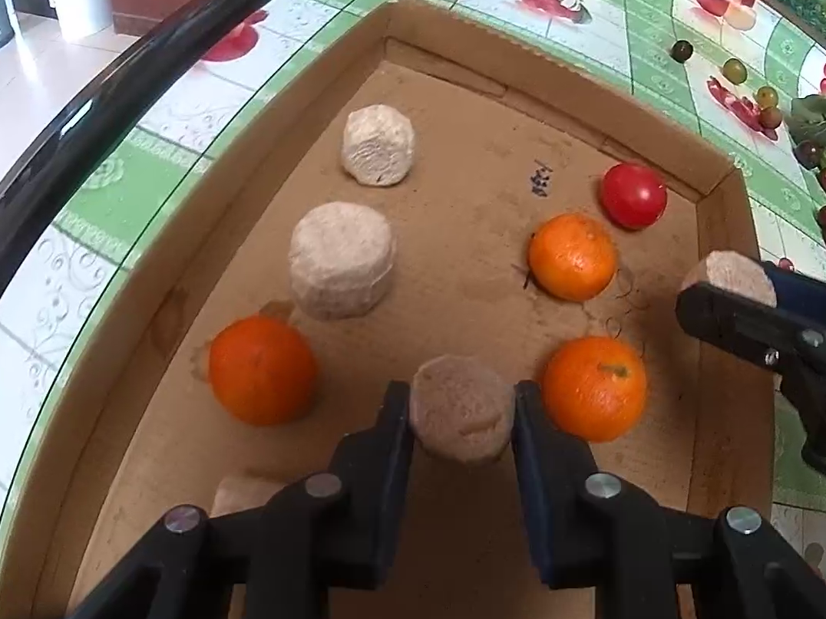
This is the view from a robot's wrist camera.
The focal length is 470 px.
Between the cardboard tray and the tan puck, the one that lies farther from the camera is the cardboard tray.
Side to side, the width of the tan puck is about 2.3 cm.
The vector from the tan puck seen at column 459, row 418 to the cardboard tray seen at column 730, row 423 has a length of 12.3 cm.
